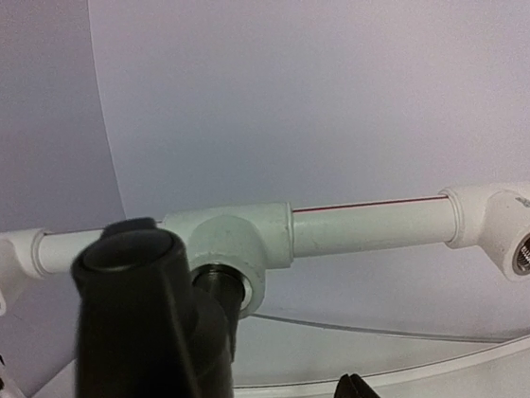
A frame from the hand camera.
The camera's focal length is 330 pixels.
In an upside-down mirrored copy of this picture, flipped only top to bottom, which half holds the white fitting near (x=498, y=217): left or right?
right
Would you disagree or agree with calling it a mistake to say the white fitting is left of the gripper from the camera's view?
agree
